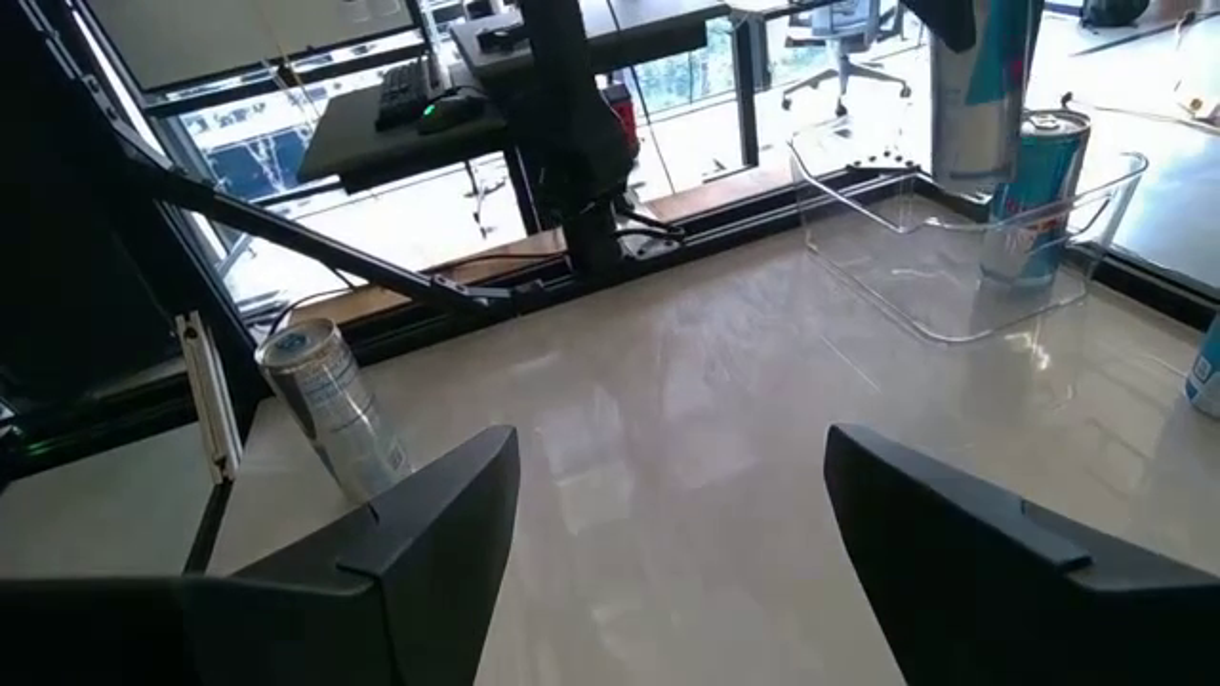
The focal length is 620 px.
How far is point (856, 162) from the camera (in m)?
0.743
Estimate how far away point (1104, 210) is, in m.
0.463
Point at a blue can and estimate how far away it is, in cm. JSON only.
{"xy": [1022, 248], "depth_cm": 46.4}
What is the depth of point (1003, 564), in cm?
6.3
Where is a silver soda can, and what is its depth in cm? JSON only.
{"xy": [980, 73], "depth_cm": 36.9}
